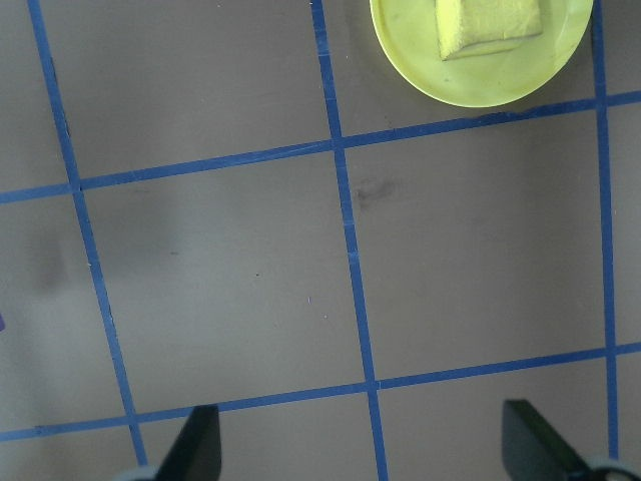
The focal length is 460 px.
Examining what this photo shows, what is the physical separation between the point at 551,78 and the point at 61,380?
550mm

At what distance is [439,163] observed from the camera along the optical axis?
1.396 ft

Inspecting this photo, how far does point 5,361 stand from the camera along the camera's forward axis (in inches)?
18.18

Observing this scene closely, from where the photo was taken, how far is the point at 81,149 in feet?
1.39

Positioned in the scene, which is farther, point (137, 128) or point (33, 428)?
point (33, 428)

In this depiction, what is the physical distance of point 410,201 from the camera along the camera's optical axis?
0.43 meters

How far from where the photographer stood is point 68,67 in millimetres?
409

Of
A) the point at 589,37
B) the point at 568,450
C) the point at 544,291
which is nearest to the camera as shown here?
the point at 568,450

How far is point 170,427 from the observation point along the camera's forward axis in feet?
1.56

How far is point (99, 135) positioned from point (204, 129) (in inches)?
3.78

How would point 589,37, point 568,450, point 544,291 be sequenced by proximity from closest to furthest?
point 568,450
point 589,37
point 544,291

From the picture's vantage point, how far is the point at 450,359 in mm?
462

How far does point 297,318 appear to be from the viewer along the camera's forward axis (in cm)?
45.4

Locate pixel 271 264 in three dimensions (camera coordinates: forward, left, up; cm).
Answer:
(44.3, 5.0, -2.3)

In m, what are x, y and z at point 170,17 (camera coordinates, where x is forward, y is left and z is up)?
(0.401, 0.133, 0.193)

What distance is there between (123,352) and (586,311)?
1.504 feet

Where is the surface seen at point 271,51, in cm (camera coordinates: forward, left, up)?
(40.7, 4.6, 16.5)

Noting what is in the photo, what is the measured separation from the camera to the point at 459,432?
1.569 feet

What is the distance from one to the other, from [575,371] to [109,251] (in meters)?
0.47

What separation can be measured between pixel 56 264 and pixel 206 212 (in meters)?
0.15

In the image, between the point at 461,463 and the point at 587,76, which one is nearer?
the point at 587,76

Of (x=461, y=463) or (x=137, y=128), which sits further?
(x=461, y=463)

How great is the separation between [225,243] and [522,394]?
0.33 m
